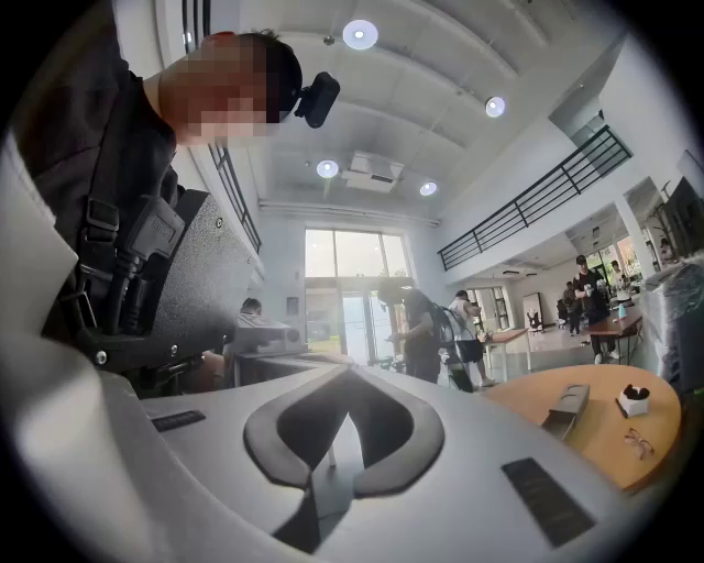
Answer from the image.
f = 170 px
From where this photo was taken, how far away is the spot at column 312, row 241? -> The depth is 5542 mm.
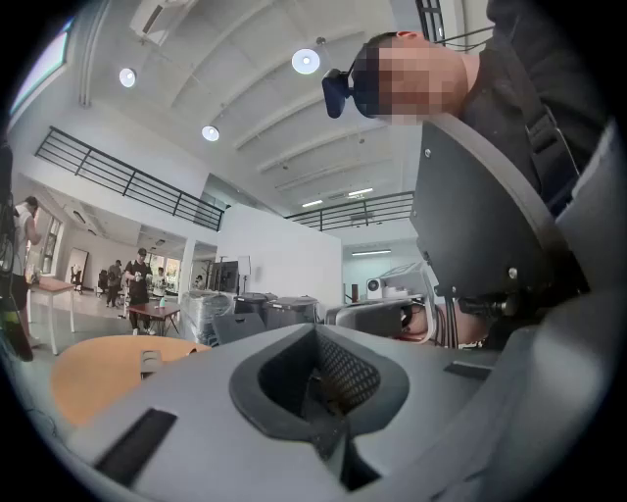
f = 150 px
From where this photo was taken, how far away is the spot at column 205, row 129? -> The depth is 3212 mm.
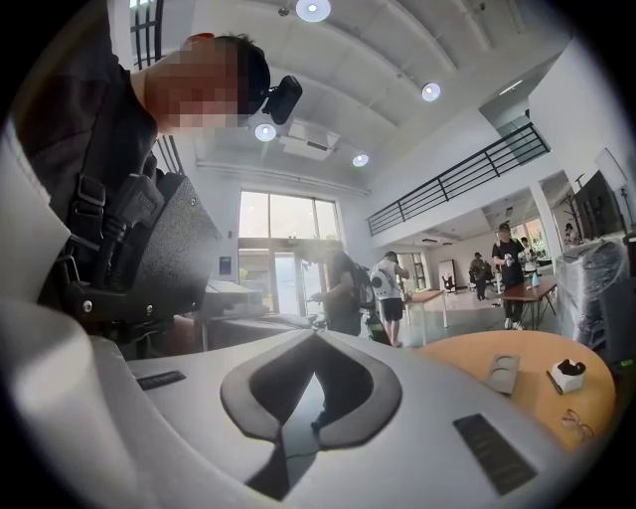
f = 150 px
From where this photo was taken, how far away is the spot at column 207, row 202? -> The depth is 3922 mm.
